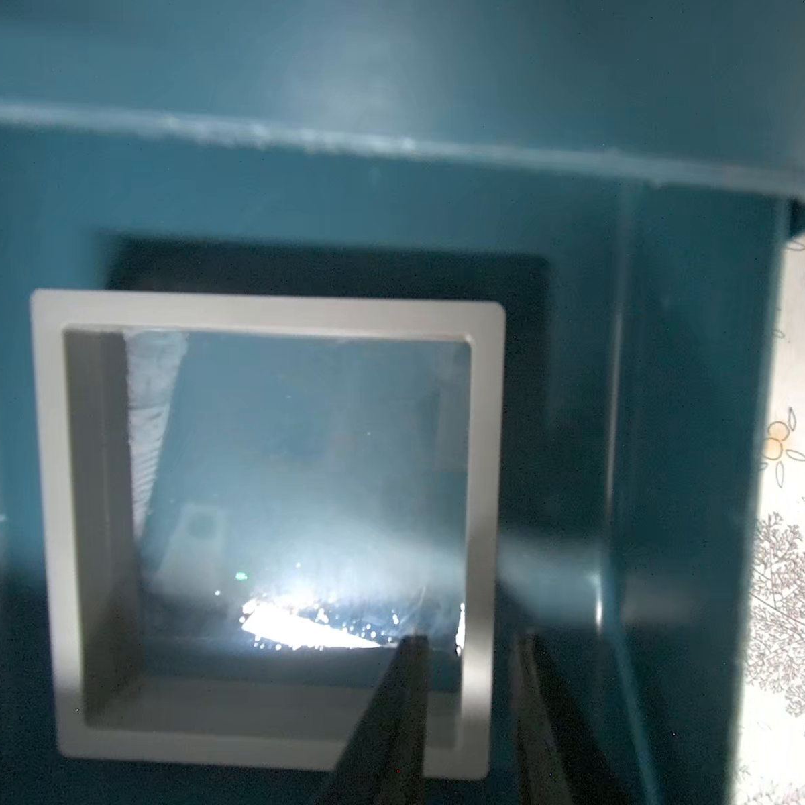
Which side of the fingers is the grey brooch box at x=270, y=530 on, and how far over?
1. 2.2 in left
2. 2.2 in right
1
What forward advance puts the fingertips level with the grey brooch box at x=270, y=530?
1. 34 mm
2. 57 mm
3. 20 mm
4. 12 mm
1
